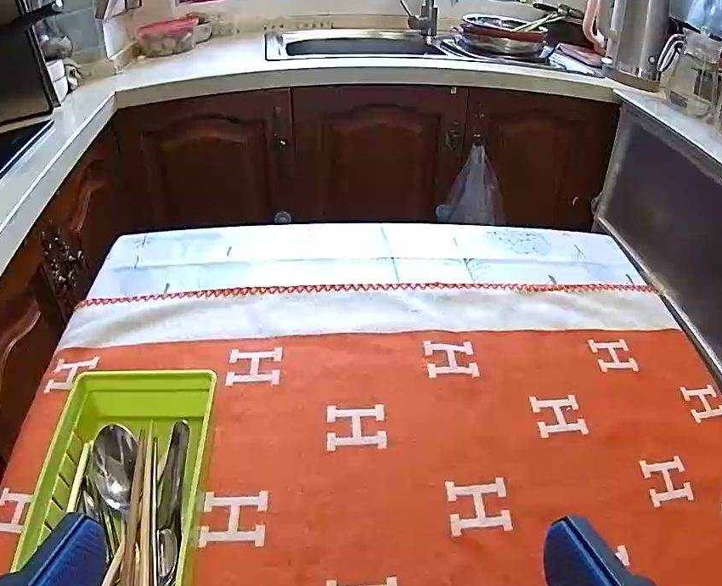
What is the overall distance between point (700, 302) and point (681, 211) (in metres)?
0.183

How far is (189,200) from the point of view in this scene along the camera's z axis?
1065 millimetres

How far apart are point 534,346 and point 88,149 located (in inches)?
29.78

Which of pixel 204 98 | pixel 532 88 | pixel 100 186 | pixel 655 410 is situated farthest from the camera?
pixel 532 88

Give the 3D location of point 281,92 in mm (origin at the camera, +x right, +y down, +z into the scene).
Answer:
(-147, -396, 967)

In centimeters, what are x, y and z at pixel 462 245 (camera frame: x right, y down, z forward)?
(12.2, -5.8, 62.3)

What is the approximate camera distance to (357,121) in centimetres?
103.0

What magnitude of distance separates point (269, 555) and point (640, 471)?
301mm

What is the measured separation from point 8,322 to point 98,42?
2.552 feet

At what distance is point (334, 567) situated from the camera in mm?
302

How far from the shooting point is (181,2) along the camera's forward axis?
1.244 m

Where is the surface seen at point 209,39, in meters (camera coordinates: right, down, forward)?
(-0.401, -0.723, 1.298)

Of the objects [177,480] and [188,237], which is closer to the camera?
[177,480]

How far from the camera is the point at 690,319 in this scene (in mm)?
870

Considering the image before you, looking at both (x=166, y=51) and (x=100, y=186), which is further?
(x=166, y=51)

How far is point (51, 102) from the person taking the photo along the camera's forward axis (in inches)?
31.42

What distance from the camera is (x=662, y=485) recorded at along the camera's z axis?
35.6 centimetres

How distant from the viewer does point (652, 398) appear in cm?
43.3

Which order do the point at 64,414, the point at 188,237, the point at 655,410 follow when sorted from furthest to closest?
the point at 188,237 > the point at 655,410 > the point at 64,414

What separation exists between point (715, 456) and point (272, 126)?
0.929 metres

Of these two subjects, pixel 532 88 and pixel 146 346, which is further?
pixel 532 88

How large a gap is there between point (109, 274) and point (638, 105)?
40.74 inches

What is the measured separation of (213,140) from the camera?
999 millimetres
